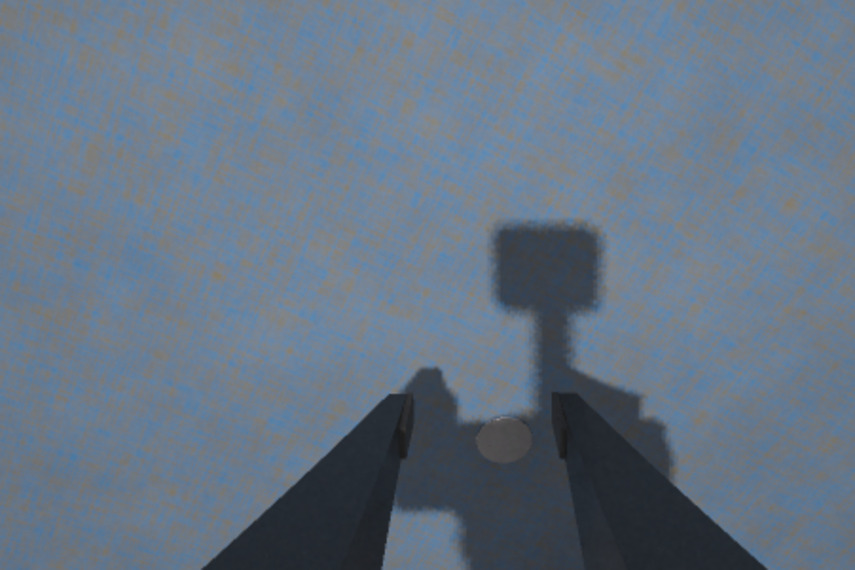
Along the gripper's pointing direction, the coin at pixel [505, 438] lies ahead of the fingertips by 1.9 in.
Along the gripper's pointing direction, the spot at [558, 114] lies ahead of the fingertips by 1.4 in.
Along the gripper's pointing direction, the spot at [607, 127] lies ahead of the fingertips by 1.5 in.
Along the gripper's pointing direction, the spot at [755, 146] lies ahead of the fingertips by 1.6 in.
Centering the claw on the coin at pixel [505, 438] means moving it 0.4 in to the right and 1.8 in down.
